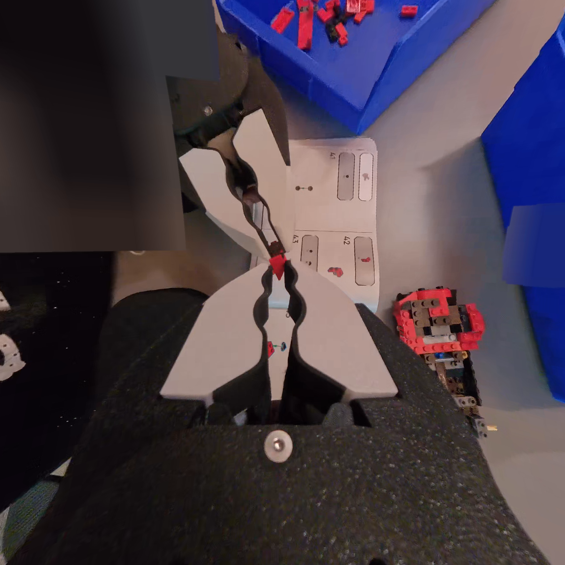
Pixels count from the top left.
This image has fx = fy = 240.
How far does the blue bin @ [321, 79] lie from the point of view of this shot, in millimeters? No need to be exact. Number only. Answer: 220
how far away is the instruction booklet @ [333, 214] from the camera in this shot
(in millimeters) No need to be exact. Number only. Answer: 252
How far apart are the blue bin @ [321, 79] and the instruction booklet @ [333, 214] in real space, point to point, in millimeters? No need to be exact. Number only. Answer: 121
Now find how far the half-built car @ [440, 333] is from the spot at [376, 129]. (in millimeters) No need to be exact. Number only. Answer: 224
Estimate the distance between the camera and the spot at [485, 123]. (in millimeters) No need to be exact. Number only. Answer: 253
